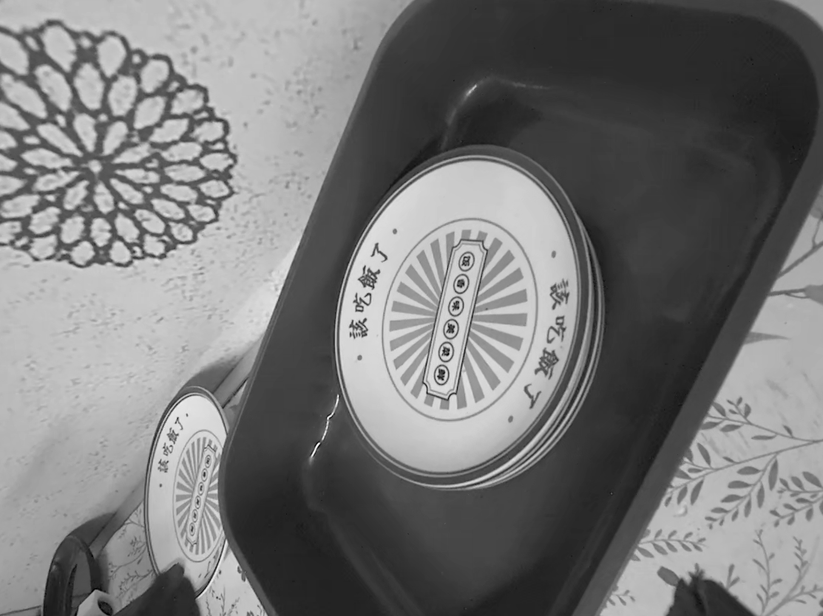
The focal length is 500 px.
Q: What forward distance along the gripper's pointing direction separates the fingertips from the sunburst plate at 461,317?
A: About 0.194 metres.
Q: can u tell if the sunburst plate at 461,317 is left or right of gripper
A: Right.
